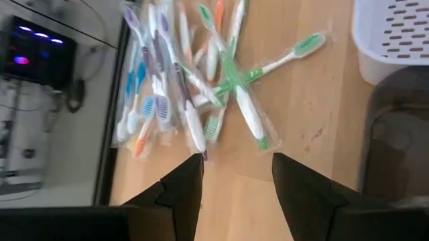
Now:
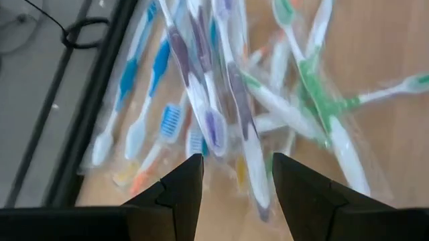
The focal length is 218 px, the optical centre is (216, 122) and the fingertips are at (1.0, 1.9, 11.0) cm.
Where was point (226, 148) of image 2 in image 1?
[169, 117]
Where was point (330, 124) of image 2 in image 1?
[236, 92]
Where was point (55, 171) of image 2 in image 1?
[100, 148]
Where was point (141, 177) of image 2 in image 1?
[139, 143]
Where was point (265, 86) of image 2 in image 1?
[194, 75]
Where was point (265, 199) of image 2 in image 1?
[203, 146]
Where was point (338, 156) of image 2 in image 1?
[243, 112]
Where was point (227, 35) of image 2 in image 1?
[171, 45]
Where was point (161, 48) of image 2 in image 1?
[141, 61]
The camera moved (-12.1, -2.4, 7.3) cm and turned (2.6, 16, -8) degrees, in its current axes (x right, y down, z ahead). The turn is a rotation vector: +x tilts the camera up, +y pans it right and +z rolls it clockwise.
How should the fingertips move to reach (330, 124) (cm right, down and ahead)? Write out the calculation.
In image 1: (236, 92)
Lens distortion: small
Without the rotation = (236, 92) rotated by (-2.6, -16, 8) degrees = (178, 101)
Disparity in x = 178 - 330 = -152 px
Pixels from centre = 178 - 216 = -38 px
Depth = (focal length * move right - pixels from centre * move ahead) / disparity = (218 * (-12.1) - (-38) * 7.3) / (-152) = (-2637.8 - (-277.4)) / (-152) = -2360.4 / (-152) = 15.5 cm
Right of the camera = (x - centre x) * depth / focal length = (330 - 216) * 15.5 / 218 = 8.1 cm
Down from the camera = (y - centre y) * depth / focal length = (124 - 122) * 15.5 / 218 = 0.1 cm
Offset = (right, down, depth) - fingertips = (8.1, 0.1, 15.5) - (1.0, 1.9, 11.0) = (7.1, -1.8, 4.5) cm
Between the fingers? no
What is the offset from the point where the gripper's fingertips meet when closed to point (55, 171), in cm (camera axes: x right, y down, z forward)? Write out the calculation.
In image 1: (100, 148)
Lens distortion: small
Without the rotation = (100, 148) rotated by (-2.6, -16, 8) degrees = (0, 140)
Disparity in x = 0 - 55 = -55 px
Pixels from centre = 0 - 216 = -216 px
Depth = (focal length * move right - pixels from centre * move ahead) / disparity = (218 * (-12.1) - (-216) * 7.3) / (-55) = (-2637.8 - (-1576.8)) / (-55) = -1061 / (-55) = 19.3 cm
Right of the camera: about -14.4 cm
Down from the camera: about 4.4 cm
Offset = (right, down, depth) - fingertips = (-14.4, 4.4, 19.3) - (1.0, 1.9, 11.0) = (-15.4, 2.5, 8.3) cm
Between the fingers? no
